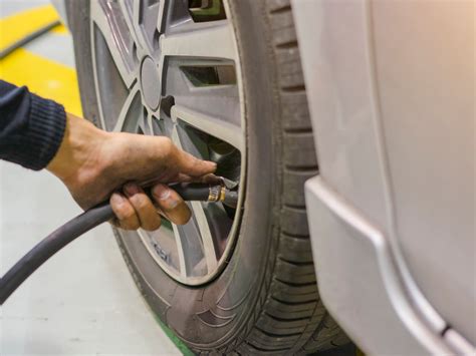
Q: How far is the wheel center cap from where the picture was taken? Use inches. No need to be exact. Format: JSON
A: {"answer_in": 49}
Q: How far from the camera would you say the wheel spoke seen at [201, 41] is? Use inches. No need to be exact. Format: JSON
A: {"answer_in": 43}
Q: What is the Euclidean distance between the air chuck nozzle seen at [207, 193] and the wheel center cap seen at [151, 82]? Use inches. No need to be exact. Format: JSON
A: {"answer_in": 10}
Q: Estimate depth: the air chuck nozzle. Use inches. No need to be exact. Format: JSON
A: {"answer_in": 43}
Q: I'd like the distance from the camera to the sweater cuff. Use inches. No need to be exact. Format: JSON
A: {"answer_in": 39}
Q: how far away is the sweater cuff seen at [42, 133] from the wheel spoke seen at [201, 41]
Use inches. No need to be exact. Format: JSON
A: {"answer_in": 9}
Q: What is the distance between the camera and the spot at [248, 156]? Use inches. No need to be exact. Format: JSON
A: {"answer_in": 39}
